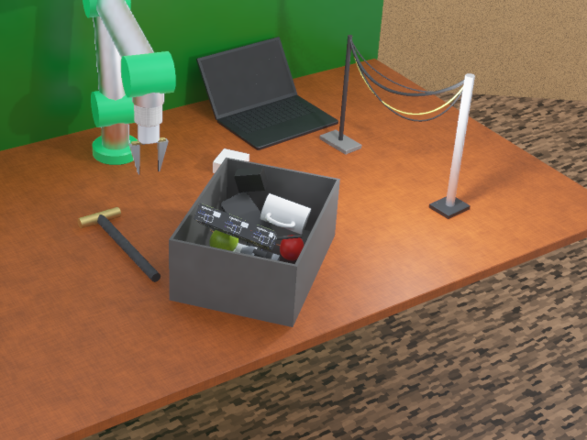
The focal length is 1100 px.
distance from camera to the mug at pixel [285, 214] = 2.6 m
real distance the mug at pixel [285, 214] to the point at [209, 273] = 0.3 m
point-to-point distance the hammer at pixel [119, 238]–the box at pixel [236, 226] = 0.4 m
